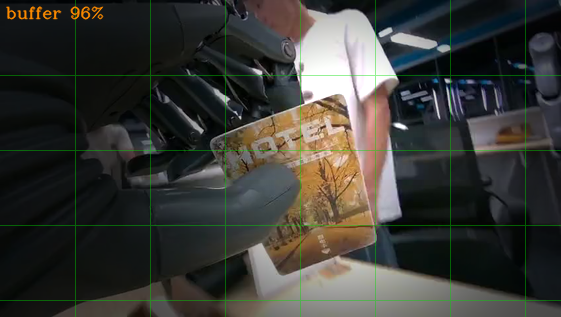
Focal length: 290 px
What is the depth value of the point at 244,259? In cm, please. 60.2
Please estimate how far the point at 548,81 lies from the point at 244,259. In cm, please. 168.7
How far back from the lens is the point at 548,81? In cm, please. 138.2
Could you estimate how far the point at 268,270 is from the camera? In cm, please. 52.0
